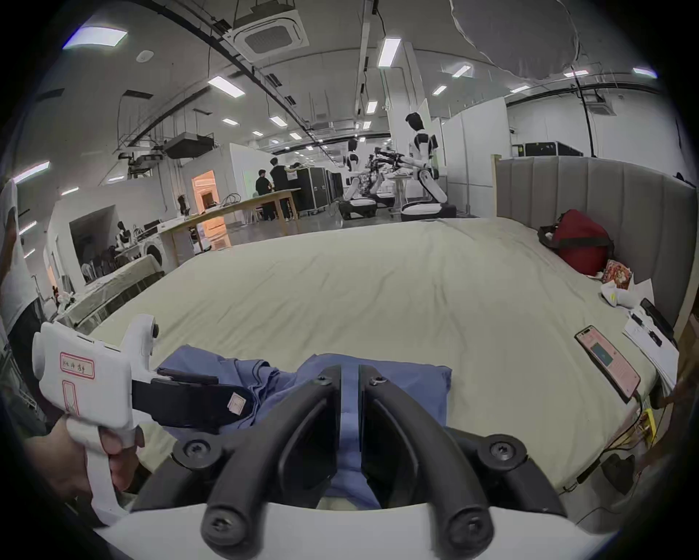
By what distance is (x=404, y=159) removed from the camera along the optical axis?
78.74 inches

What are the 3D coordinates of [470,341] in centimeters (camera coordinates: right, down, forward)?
(18.2, 9.2, 26.6)

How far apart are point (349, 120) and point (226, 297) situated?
9.036 m

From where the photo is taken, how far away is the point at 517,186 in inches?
28.16

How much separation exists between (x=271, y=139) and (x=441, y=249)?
29.173 ft

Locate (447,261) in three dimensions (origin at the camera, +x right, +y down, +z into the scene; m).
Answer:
(0.270, -0.052, 0.527)

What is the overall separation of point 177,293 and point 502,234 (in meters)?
1.310

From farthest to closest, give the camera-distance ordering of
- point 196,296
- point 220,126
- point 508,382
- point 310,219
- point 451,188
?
point 220,126 > point 310,219 > point 451,188 > point 196,296 > point 508,382

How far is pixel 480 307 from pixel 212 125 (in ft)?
33.305

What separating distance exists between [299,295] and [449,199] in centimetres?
388.3

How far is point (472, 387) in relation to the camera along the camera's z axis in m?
0.201

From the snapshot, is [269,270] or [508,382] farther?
[269,270]

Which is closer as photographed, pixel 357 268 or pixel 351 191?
pixel 357 268

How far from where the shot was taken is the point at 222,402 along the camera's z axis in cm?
15.3

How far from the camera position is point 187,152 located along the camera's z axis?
14.484 ft

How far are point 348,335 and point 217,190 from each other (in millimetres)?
7706

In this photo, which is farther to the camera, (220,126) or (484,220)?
(220,126)

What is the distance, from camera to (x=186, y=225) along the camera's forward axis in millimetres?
1768

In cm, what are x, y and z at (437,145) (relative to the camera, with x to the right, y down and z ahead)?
(105.3, -162.5, 199.9)

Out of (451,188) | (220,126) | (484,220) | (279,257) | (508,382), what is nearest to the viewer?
(508,382)

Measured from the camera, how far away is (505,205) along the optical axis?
857 mm

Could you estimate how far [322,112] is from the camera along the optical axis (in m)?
6.620

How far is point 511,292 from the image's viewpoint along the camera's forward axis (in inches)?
13.77
